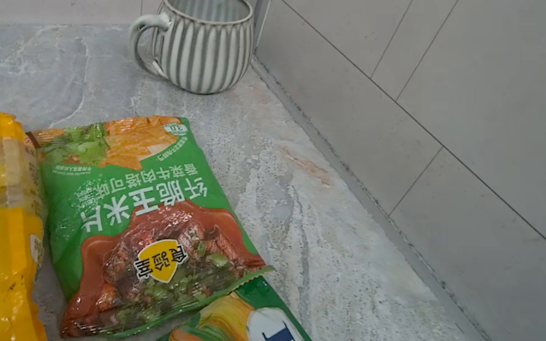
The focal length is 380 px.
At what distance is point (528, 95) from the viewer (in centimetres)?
29.8

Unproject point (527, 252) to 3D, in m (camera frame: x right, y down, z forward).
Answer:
(0.175, 0.054, 0.312)

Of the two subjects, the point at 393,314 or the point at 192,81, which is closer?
the point at 393,314

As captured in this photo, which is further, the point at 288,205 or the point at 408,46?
the point at 408,46

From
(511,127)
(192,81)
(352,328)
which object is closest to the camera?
(352,328)

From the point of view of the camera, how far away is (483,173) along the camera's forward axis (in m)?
0.330

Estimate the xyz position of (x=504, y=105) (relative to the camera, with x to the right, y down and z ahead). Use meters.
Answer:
(0.162, -0.045, 0.310)

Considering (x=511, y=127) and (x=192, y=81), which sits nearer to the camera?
(x=511, y=127)

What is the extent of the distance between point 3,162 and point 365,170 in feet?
1.120

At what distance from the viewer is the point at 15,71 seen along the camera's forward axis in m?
0.317

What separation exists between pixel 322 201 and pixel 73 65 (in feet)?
0.896

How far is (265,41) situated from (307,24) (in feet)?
0.315

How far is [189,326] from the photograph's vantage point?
20.1 cm

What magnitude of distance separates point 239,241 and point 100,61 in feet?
0.820

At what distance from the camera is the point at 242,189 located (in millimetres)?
312

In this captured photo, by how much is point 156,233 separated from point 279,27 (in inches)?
14.17

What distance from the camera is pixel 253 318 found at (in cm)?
22.0

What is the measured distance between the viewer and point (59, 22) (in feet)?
1.367

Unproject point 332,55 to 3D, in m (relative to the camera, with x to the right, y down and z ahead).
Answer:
(0.061, -0.120, 0.436)

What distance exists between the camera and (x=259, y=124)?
1.231ft

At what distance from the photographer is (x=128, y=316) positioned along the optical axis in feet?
0.673

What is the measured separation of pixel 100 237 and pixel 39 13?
0.331 metres

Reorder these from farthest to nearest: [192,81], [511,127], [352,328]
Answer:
[192,81] > [511,127] > [352,328]
